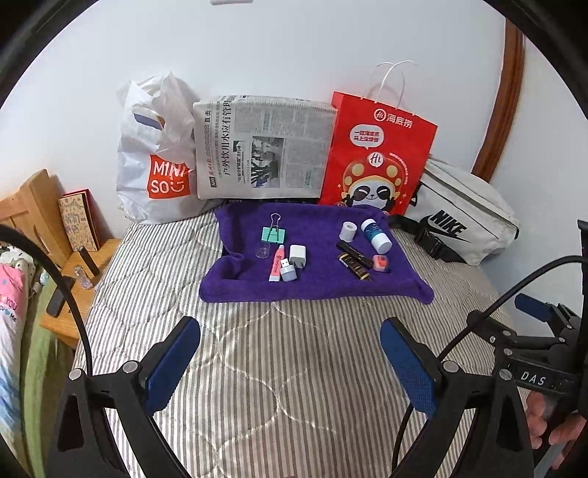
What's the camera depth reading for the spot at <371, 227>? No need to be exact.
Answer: 44cm
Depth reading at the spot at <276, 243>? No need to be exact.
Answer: 42cm
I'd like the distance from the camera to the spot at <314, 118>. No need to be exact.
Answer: 36cm
